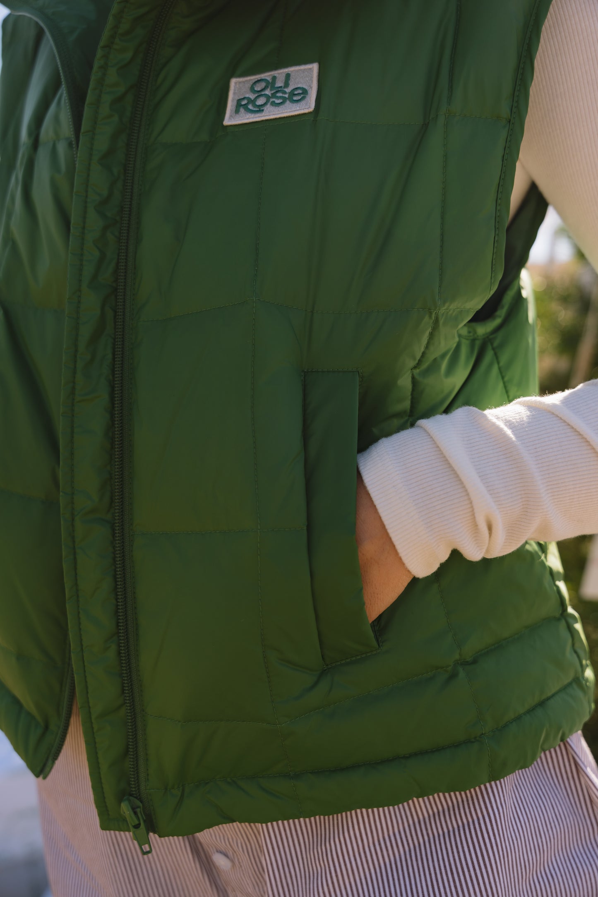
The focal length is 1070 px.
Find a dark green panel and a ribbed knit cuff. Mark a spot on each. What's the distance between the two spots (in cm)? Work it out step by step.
Dark green panel: pixel (332, 513), depth ≈ 61.4 cm
Ribbed knit cuff: pixel (398, 486), depth ≈ 62.1 cm
Gap in the image plane ≈ 4.1 cm
Depth gap = 62.1 − 61.4 = 0.7 cm
Straight-line distance = √(gap in the image plane² + depth gap²) = √(4.1² + 0.7²) = 4.2 cm
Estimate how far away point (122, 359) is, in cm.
64.4
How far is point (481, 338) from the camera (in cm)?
69.7
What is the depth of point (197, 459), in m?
0.619
